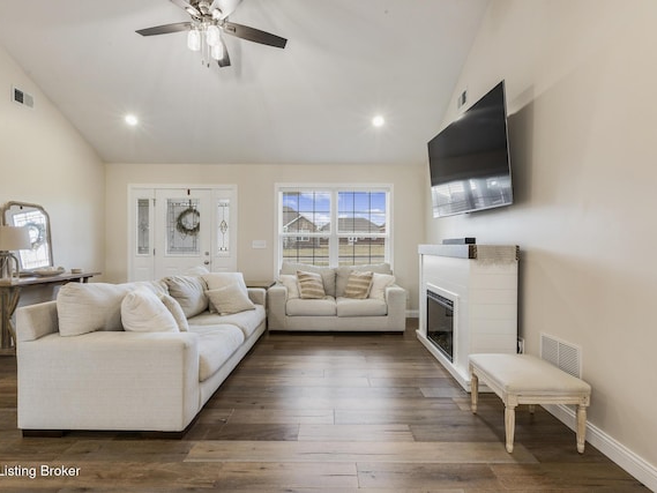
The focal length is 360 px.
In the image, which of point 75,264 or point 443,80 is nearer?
point 443,80

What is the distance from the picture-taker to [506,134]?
268cm

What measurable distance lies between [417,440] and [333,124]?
13.0 ft

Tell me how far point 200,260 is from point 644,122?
534 cm

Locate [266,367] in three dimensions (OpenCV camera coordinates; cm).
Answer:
(-58, 113, 330)

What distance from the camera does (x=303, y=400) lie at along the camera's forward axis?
2.61 metres

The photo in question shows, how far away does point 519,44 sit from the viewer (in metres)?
2.93

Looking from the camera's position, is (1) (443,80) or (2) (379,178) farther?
(2) (379,178)

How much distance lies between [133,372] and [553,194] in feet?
9.58

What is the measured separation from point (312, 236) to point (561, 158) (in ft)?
12.6

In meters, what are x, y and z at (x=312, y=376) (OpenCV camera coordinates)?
(-0.14, 1.13, 3.07)

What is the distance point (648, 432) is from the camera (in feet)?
5.77

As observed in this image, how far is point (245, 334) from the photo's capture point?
3368mm

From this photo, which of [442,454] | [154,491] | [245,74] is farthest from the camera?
[245,74]

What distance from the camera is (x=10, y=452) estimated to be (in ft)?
6.29

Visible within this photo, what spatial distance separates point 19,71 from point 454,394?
5607 mm

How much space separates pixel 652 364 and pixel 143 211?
610 cm

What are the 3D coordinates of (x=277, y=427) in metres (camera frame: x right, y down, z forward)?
(-0.32, 1.13, 2.22)

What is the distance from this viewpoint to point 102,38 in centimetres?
367

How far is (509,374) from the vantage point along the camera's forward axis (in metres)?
2.07

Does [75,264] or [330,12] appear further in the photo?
[75,264]

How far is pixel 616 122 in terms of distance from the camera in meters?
1.95

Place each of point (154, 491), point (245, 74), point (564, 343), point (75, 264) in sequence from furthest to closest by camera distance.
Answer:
point (75, 264) → point (245, 74) → point (564, 343) → point (154, 491)
